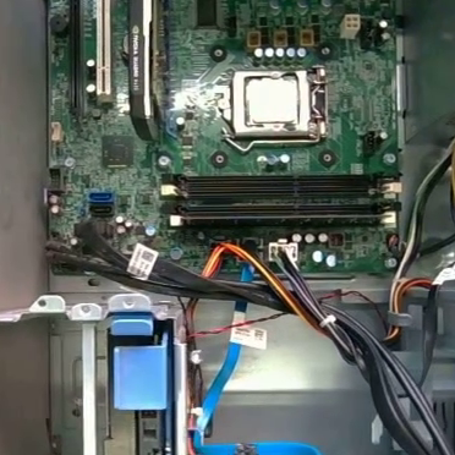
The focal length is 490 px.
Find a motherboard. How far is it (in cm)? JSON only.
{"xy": [219, 113], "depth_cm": 33.7}
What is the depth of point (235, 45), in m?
0.337
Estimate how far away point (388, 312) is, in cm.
32.1
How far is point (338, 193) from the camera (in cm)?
33.0
